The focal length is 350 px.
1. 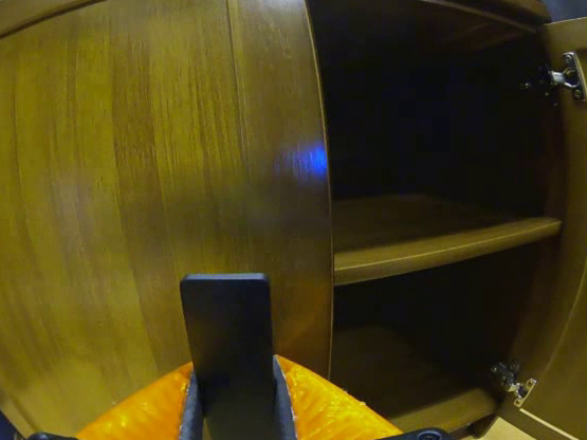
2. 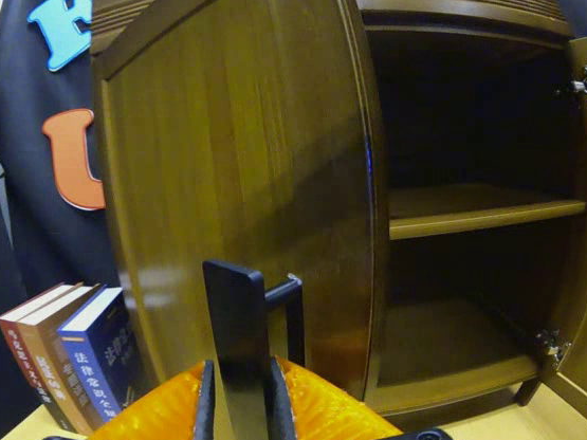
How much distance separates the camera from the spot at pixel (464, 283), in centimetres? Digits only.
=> 67.4
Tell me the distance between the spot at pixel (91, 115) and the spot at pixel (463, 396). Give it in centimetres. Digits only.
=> 97.0
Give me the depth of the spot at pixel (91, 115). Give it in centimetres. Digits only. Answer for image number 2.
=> 67.3
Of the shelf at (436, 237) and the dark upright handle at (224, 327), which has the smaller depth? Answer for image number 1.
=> dark upright handle
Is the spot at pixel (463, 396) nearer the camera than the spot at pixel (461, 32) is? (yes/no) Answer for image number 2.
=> no
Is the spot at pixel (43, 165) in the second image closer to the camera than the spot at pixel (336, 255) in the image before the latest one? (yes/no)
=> no
